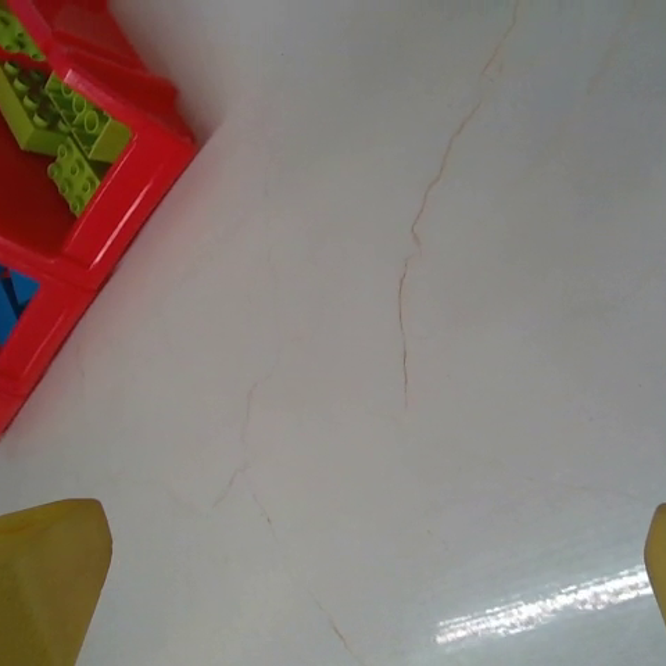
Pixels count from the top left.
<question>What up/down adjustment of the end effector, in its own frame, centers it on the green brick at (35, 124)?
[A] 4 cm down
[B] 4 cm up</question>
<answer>[B]</answer>
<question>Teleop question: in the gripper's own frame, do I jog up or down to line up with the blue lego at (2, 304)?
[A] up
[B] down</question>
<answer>[B]</answer>
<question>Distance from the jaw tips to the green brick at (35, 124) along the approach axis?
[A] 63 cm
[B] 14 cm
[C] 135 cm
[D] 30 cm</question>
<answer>[D]</answer>
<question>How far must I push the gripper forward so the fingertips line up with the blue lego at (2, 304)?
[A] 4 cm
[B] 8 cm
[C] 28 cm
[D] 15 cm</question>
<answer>[C]</answer>
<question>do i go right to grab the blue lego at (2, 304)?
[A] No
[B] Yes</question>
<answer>[A]</answer>
